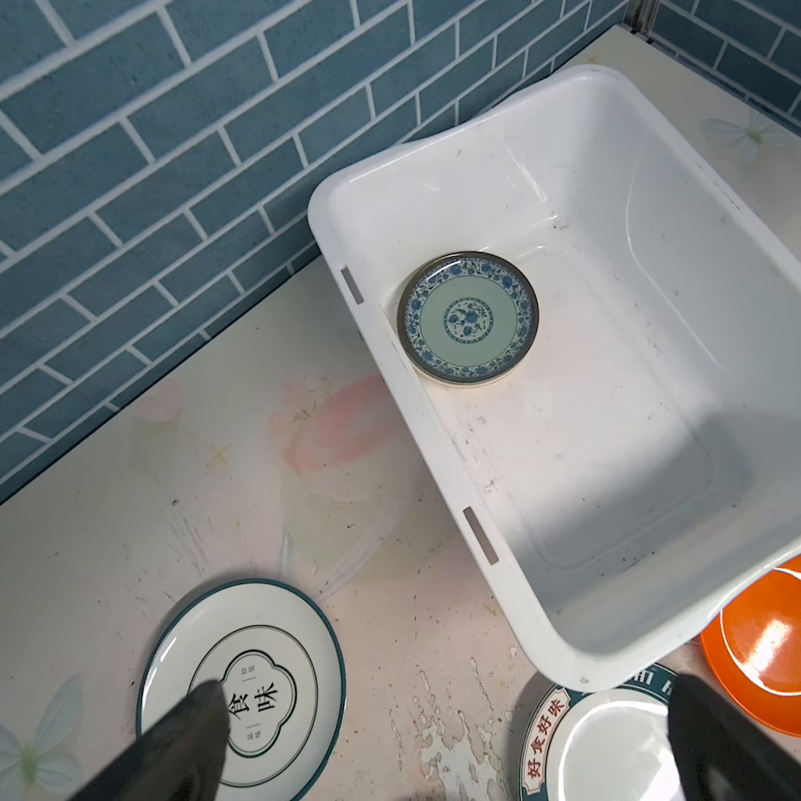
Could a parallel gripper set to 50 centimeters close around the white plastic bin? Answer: Yes
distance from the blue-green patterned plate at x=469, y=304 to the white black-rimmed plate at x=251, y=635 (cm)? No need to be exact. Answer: Roughly 37 centimeters in a straight line.
